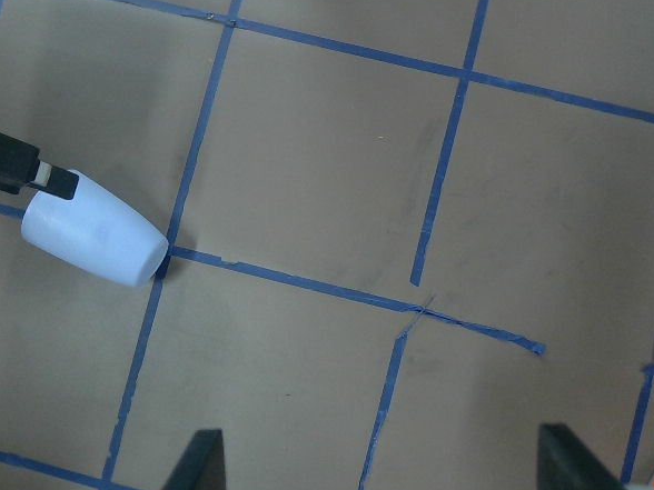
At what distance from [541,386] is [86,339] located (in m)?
0.447

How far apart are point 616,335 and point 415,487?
0.242 m

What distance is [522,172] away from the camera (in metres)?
0.502

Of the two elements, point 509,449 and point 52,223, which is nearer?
point 52,223

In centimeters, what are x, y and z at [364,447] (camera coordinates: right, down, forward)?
(3.6, 19.5, 49.4)

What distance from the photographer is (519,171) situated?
1.649ft

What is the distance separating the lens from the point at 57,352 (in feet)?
1.696

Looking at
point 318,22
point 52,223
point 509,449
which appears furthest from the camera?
point 318,22

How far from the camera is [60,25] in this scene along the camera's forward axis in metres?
0.538

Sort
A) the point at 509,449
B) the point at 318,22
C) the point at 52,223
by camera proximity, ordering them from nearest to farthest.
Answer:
the point at 52,223
the point at 509,449
the point at 318,22

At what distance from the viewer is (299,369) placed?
50.2 centimetres

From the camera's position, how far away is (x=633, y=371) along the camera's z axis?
1.588ft

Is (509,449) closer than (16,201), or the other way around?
(509,449)

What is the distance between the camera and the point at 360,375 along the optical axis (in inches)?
19.62

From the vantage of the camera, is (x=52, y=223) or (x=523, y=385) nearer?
(x=52, y=223)

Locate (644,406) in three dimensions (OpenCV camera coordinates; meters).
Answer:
(0.302, 0.154, 0.481)

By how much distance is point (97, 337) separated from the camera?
1.692 feet

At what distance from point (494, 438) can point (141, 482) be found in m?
0.344

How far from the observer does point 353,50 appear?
0.519 m

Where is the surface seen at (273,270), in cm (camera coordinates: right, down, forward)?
(-5.3, 2.5, 51.0)

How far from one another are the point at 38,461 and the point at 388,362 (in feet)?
1.179

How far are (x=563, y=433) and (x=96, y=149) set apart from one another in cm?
51.4

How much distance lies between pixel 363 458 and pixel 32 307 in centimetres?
36.0
